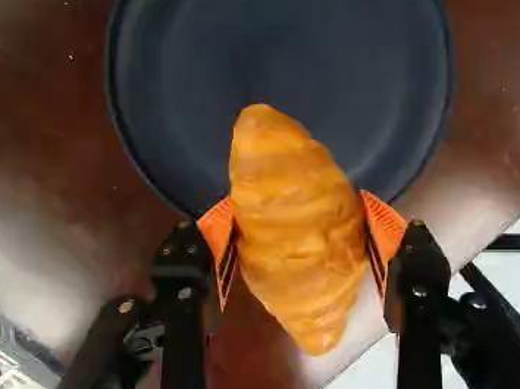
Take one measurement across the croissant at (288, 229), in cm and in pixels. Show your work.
Actual size ≈ 5.9 cm
Endpoints: (236, 237), (363, 219)
Size in pixels = sqrt((363 - 236)^2 + (237 - 219)^2) = 128 px
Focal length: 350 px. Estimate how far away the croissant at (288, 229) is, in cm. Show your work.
Depth = focal length * actual size / size in pixels = 350 * 5.9 / 128 = 16.1 cm
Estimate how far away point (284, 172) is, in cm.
15.2
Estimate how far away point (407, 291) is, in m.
0.125
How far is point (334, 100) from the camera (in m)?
0.275
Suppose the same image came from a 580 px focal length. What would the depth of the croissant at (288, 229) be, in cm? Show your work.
Depth = focal length * actual size / size in pixels = 580 * 5.9 / 128 = 26.7 cm
